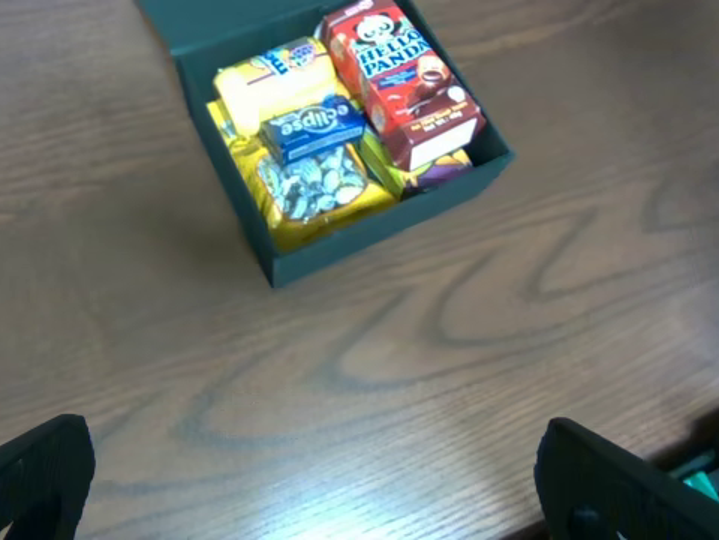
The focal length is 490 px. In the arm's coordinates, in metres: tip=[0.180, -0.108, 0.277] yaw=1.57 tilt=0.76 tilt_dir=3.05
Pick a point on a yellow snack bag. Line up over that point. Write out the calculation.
Yellow snack bag: pixel (315, 194)
Going straight down, the gripper lands at: (277, 428)
Gap right in the image ≈ 0.025 m
Gap up in the image ≈ 0.179 m
Image right, in the arm's axes = (cos(yaw), sin(yaw)) = (cos(1.57), sin(1.57)) = (0.001, 1.000)
Image up, in the arm's axes = (-sin(yaw), cos(yaw)) = (-1.000, 0.001)
Move = gap right × image right + gap up × image up = 0.025 × (0.001, 1.000) + 0.179 × (-1.000, 0.001) = (-0.179, 0.025) m
Goal = tip + move = (0.180, -0.108) + (-0.179, 0.025) = (0.001, -0.083) m
Distance to move = √((-0.179)² + 0.025²) = 0.181 m
Lined up already (within 0.02 m)? 0.181 ≥ 0.02, so no
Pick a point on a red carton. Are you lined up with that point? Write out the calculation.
Red carton: pixel (424, 114)
Going straight down, the gripper lands at: (277, 428)
Gap right in the image ≈ 0.097 m
Gap up in the image ≈ 0.214 m
Image right, in the arm's axes = (cos(yaw), sin(yaw)) = (cos(1.57), sin(1.57)) = (0.001, 1.000)
Image up, in the arm's axes = (-sin(yaw), cos(yaw)) = (-1.000, 0.001)
Move = gap right × image right + gap up × image up = 0.097 × (0.001, 1.000) + 0.214 × (-1.000, 0.001) = (-0.214, 0.097) m
Goal = tip + move = (0.180, -0.108) + (-0.214, 0.097) = (-0.034, -0.011) m
Distance to move = √((-0.214)² + 0.097²) = 0.235 m
Lined up (within 0.02 m)? 0.235 ≥ 0.02, so no
